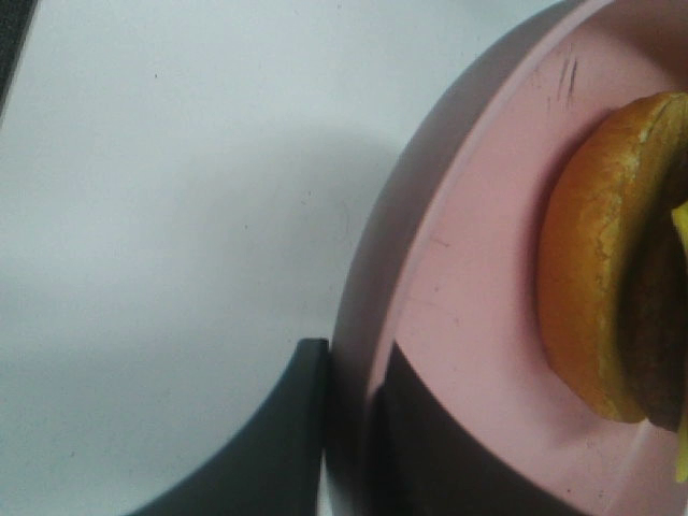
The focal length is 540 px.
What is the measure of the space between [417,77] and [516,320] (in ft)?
0.65

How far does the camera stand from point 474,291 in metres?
0.14

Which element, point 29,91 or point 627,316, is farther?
point 29,91

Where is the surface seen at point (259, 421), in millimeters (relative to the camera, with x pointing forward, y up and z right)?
(82, -28, -13)

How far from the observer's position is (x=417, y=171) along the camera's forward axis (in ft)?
0.31

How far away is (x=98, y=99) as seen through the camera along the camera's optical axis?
21.0 centimetres

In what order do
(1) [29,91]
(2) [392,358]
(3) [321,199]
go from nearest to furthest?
(2) [392,358]
(1) [29,91]
(3) [321,199]

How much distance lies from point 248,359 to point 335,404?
7.38 inches

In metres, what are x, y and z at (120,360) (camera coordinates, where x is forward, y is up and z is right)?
(0.234, -0.054, -0.097)

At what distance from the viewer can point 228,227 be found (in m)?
0.25

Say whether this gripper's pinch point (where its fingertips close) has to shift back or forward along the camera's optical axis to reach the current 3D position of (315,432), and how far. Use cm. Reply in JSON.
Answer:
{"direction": "back", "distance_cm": 3.8}

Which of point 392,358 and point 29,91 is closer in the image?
point 392,358

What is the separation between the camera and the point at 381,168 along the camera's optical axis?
30.6 cm

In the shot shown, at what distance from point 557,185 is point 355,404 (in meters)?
0.09

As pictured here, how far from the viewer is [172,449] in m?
0.26

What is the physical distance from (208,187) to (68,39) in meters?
0.08

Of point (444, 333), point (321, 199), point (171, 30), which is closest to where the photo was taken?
point (444, 333)

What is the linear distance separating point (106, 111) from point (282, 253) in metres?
0.10

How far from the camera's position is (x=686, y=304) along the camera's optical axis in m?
0.13

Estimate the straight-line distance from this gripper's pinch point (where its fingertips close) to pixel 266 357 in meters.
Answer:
0.17

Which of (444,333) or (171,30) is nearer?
(444,333)

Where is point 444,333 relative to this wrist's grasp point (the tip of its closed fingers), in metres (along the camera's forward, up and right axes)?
(0.011, 0.008, 0.024)

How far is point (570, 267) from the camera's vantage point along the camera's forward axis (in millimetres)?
140

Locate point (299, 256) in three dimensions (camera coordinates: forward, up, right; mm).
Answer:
(282, -10, -23)

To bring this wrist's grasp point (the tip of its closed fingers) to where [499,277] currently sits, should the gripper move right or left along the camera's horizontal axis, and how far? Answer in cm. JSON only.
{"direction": "right", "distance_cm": 4.1}

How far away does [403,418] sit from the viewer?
0.271 feet

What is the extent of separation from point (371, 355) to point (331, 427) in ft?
0.06
